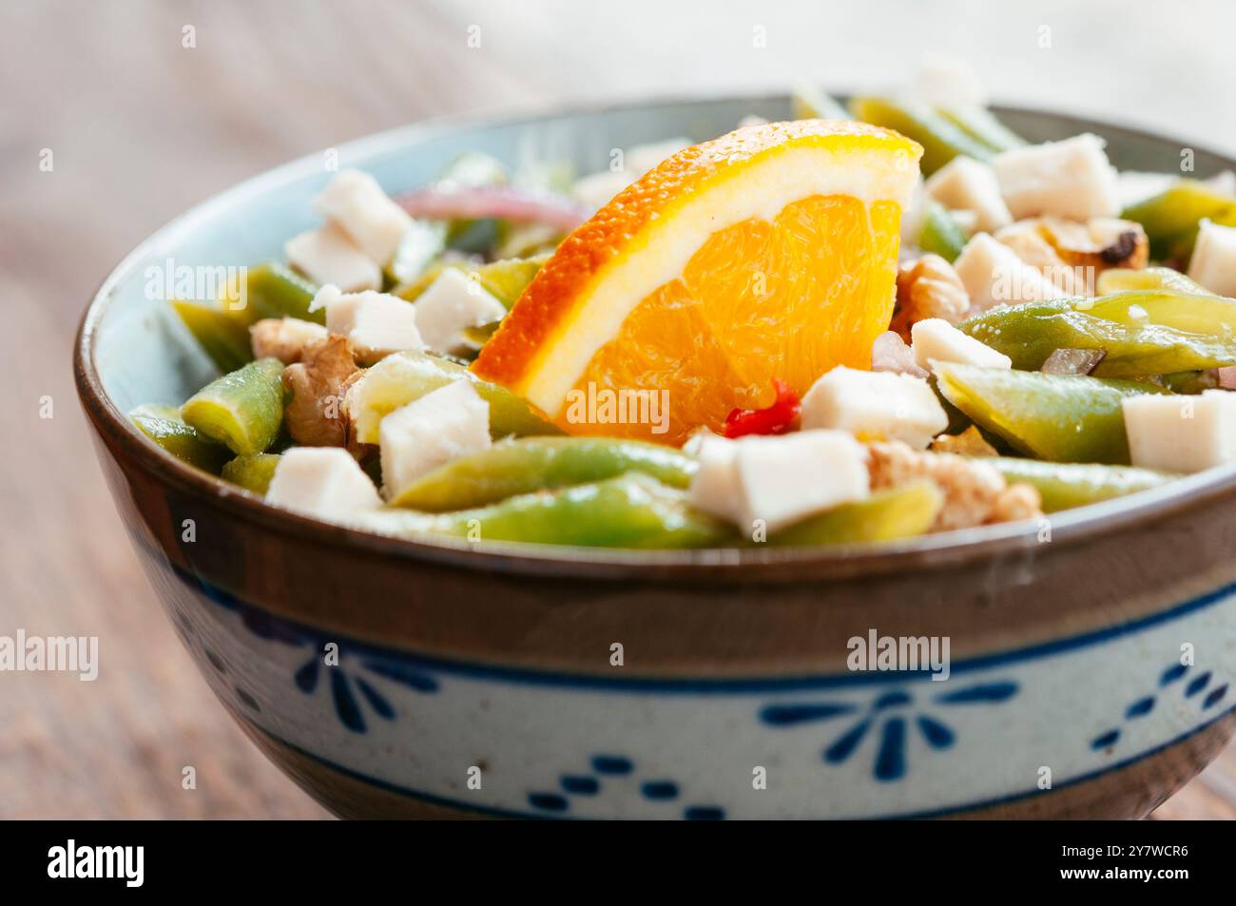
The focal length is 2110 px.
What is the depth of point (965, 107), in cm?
36.3
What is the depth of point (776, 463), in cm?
21.7
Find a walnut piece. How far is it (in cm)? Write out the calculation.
Position in the image: (955, 485)
Edge pixels: (869, 456), (1041, 514)
Size in the image = sqrt((1041 - 869)^2 + (514 - 456)^2) = 182 px
True size ≈ 1.9 cm
Depth = focal length * true size / size in the image = 2110 * 1.9 / 182 = 22.0 cm
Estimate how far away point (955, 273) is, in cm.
29.3
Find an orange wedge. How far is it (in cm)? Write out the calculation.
Position in the image: (713, 283)
Edge pixels: (517, 391), (917, 168)
Size in the image = sqrt((917 - 517)^2 + (391 - 168)^2) = 458 px
True size ≈ 5.7 cm
Depth = focal length * true size / size in the image = 2110 * 5.7 / 458 = 26.3 cm
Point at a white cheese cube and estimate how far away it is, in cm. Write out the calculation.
Position in the image: (779, 477)
Edge pixels: (691, 487), (865, 468)
Size in the image = sqrt((865 - 691)^2 + (487 - 468)^2) = 175 px
True size ≈ 1.8 cm
Depth = focal length * true size / size in the image = 2110 * 1.8 / 175 = 21.7 cm
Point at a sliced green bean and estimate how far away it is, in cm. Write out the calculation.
Position in the image: (572, 518)
Edge pixels: (357, 518), (721, 522)
Size in the image = sqrt((721 - 357)^2 + (522 - 518)^2) = 364 px
True size ≈ 3.9 cm
Depth = focal length * true size / size in the image = 2110 * 3.9 / 364 = 22.6 cm
